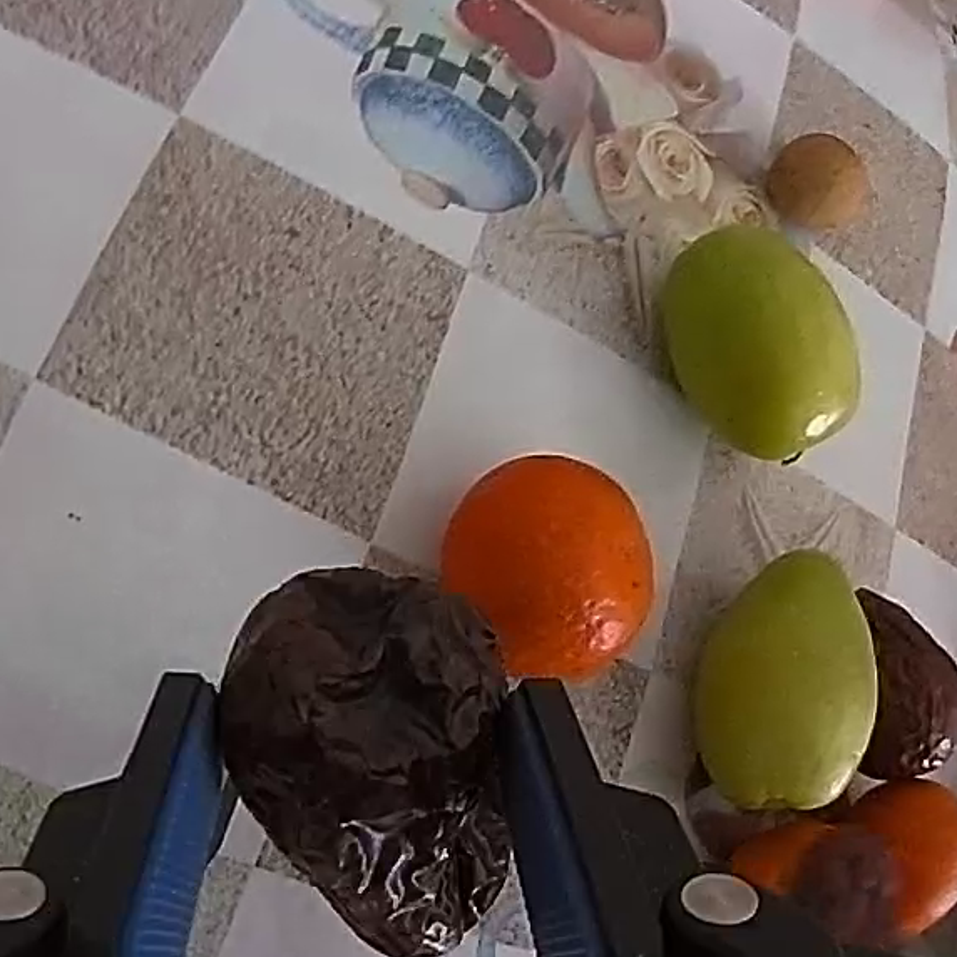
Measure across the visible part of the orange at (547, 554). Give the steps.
Real size ≈ 3.7 cm
Edge pixels: (487, 472), (619, 653)
Apparent size = √((619 − 487)² + (653 − 472)²) = 224 px
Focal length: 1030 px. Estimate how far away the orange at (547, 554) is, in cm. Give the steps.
Distance from the camera = focal length × real size / apparent size = 1030 × 3.7 / 224 = 17.0 cm
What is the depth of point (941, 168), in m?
0.266
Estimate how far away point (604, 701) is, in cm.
19.1
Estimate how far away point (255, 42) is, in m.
0.198
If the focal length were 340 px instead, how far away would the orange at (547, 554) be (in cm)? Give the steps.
Distance from the camera = focal length × real size / apparent size = 340 × 3.7 / 224 = 5.6 cm
